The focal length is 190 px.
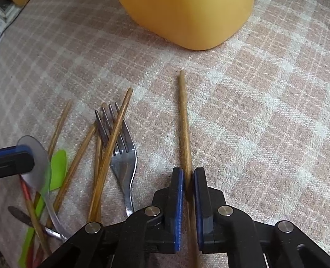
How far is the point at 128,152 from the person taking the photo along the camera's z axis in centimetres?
14.6

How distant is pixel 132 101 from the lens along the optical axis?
0.160 metres

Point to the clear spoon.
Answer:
(36, 158)

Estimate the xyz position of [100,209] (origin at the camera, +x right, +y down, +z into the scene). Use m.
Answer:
(-0.054, 0.061, 0.144)

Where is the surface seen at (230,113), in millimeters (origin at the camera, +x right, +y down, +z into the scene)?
(47, -15, 135)

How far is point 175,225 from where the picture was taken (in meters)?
0.075

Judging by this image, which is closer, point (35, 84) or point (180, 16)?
point (180, 16)

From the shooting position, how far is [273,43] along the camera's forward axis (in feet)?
0.451

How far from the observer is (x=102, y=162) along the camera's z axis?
0.490ft

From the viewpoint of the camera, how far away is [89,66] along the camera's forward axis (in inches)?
7.37

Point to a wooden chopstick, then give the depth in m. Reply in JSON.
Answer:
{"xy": [184, 115], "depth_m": 0.142}

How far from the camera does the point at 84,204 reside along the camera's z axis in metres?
0.150

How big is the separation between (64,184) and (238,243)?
0.154 m

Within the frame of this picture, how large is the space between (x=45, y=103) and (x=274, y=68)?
23.9cm

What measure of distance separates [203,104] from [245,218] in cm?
9.2

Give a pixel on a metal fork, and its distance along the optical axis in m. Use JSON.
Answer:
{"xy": [122, 153], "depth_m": 0.147}

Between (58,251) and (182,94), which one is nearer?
(58,251)

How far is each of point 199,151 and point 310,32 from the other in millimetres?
158

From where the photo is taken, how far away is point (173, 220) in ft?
0.252
